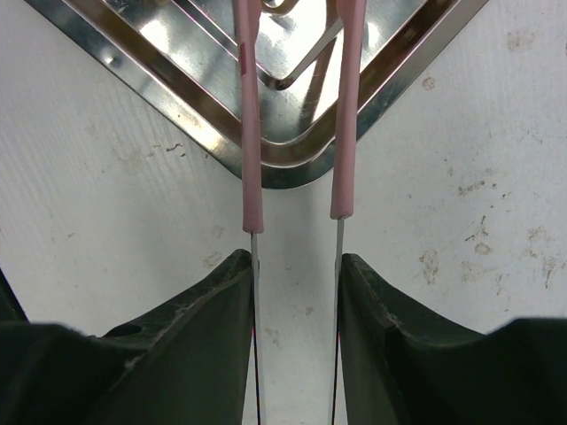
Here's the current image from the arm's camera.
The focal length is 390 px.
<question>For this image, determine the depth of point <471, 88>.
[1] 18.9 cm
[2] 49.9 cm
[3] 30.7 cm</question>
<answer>[1] 18.9 cm</answer>
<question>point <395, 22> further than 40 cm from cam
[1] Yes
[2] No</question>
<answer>[2] No</answer>
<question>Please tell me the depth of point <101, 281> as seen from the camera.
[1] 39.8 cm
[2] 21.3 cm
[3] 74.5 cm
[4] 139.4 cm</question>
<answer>[2] 21.3 cm</answer>
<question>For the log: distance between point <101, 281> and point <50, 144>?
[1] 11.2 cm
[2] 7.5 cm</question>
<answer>[2] 7.5 cm</answer>
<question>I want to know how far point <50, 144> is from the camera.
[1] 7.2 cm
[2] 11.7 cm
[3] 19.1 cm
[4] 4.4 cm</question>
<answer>[3] 19.1 cm</answer>
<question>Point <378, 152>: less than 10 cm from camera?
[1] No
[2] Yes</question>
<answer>[1] No</answer>
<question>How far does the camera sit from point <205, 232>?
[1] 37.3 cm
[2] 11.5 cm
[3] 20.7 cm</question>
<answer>[3] 20.7 cm</answer>
